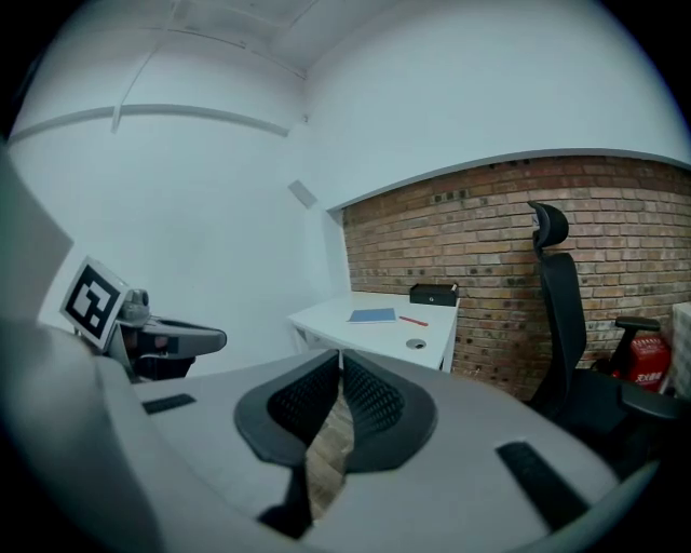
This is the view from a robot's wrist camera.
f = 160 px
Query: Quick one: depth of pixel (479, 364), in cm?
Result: 73.5
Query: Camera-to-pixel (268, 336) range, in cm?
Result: 98.9
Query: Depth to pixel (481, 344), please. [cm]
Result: 72.9
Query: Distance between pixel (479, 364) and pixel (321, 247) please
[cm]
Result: 131.4
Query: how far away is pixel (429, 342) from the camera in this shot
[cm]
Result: 47.0
